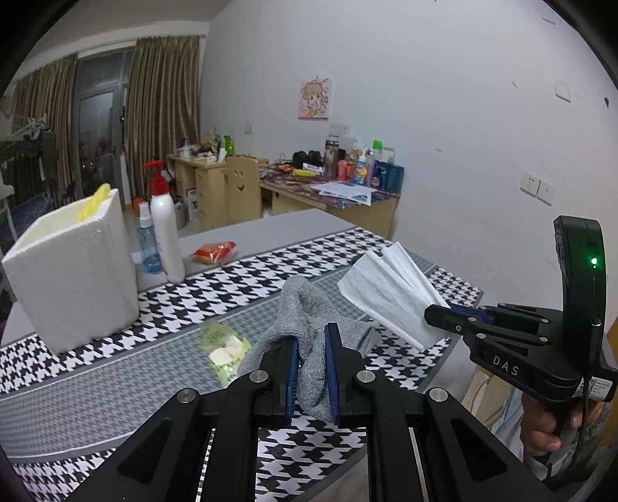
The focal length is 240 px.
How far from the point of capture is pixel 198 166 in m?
1.681

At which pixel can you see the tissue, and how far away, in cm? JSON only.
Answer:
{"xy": [390, 290], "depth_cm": 22.3}

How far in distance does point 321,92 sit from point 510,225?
1375 millimetres

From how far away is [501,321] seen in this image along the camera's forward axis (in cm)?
15.2

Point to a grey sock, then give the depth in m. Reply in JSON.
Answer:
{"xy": [304, 313], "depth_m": 0.123}

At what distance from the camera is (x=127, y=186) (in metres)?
2.619

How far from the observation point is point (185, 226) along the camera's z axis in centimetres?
231.6

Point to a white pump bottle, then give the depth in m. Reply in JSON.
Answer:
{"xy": [166, 231], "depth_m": 0.305}

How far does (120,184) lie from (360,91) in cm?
349.9

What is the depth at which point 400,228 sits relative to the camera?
1.234 meters

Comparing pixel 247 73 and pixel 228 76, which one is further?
pixel 228 76

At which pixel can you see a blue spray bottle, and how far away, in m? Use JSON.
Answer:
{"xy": [146, 243], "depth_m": 0.343}

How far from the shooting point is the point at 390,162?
1.126 metres

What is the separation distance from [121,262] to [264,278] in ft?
0.753

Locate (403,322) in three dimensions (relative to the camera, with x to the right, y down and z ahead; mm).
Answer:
(89, 52, 213)

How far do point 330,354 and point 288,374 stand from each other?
2.2 cm

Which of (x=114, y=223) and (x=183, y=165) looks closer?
(x=114, y=223)

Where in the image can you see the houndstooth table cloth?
(115, 386)

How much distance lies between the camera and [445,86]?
2.465 feet

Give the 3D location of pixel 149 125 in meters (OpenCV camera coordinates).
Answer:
(-2.323, -2.064, 2.360)

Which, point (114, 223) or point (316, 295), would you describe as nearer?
point (316, 295)

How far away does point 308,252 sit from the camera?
1.595 feet

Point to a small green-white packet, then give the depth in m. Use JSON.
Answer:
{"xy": [224, 351], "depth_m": 0.224}
